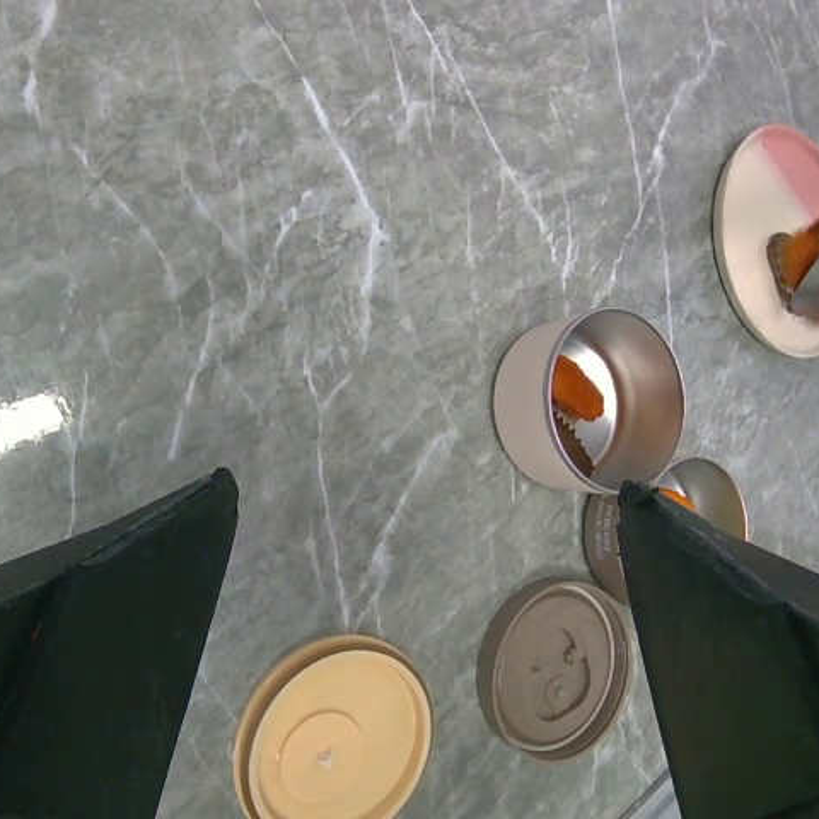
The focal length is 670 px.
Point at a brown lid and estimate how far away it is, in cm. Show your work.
Pixel: (553, 669)
Opposite edges: (529, 755), (578, 583)
Span in pixels = sqrt((578 - 529)^2 + (755 - 583)^2) = 179 px
True span: about 11.4 cm
Distance from the camera = focal length * true span / span in pixels = 670 * 11.4 / 179 = 42.7 cm
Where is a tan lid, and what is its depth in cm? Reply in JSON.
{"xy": [335, 732], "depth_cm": 36.2}
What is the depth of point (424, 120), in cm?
42.2
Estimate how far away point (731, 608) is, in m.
0.09
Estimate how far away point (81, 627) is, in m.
0.09
